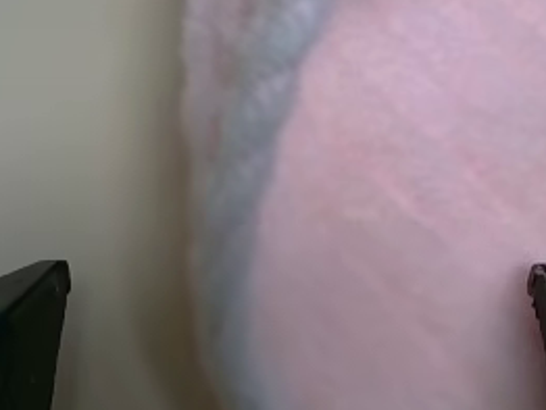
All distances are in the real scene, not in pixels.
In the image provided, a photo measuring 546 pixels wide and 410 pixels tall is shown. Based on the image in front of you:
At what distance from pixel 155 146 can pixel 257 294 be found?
1.62 inches

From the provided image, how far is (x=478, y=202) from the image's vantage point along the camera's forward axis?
5.46 inches

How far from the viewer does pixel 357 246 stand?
13.5cm

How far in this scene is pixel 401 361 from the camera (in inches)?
5.12

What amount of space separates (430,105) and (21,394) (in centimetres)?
8.5

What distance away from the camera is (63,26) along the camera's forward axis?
164mm

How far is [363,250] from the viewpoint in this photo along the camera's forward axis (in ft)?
0.441

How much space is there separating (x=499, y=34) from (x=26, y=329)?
0.099m

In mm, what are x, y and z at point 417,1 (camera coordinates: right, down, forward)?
(26, -37, 151)

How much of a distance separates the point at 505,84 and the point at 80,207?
0.079 meters

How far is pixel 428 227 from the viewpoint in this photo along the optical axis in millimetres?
136

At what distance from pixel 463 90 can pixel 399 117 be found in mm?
13

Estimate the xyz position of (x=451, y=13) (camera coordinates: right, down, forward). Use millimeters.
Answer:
(32, -35, 151)

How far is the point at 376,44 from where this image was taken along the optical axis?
5.77 inches

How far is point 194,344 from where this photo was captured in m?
0.141

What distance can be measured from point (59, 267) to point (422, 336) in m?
0.058

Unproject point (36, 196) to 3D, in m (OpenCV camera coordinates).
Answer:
(-0.043, -0.001, 0.147)

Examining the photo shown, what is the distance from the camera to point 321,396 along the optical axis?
12.7 centimetres
